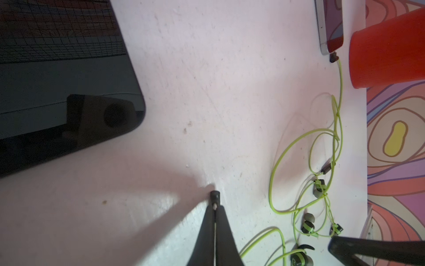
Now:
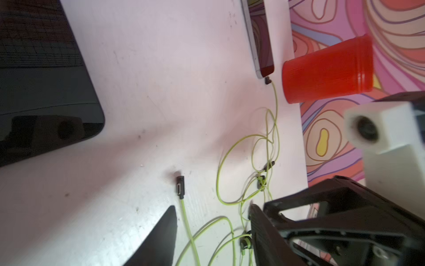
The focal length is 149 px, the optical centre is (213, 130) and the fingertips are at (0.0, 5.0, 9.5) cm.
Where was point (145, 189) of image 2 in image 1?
[190, 195]
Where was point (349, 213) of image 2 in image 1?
out of view
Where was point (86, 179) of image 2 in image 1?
[125, 183]
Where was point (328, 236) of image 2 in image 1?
out of view
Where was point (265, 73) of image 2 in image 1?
[333, 46]
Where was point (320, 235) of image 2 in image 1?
out of view
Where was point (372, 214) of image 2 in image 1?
out of view
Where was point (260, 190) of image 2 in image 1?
[319, 198]
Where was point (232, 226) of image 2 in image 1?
[283, 239]
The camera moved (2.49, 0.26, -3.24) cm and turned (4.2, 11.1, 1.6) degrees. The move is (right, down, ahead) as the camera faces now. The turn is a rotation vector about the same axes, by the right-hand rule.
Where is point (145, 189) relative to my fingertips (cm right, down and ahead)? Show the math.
Same point in image 1: (190, 195)
Lens distortion: small
Corrected for the turn = (190, 195) rotated by (-4.2, -11.1, -1.6) degrees = (160, 213)
Shift in y = 213 - 189 = 24 px
Pixels from centre = 213 - 130 = 83 px
Depth = (focal length * move down - pixels from centre * move ahead) / shift = (149 * 0.26 - 83 * (-3.24)) / 24 = (38.74 - (-268.92)) / 24 = 307.66 / 24 = 12.8 cm
Right of the camera: about -5.9 cm
Down from the camera: about 4.8 cm
From the fingertips = (right, down, depth) - fingertips = (-5.9, 4.8, 12.8) - (0.0, 5.0, 9.5) = (-5.9, -0.2, 3.3) cm
Between the fingers? no
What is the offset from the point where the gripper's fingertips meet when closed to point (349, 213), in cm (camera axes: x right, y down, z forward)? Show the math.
Same point in image 1: out of view, so can't triangulate
Estimated depth: about 11.5 cm
Right of the camera: about 10.6 cm
Down from the camera: about 6.0 cm
From the fingertips = (right, down, depth) - fingertips = (10.6, 6.0, 11.5) - (0.0, 5.0, 9.5) = (10.6, 1.0, 2.0) cm
Between the fingers? no
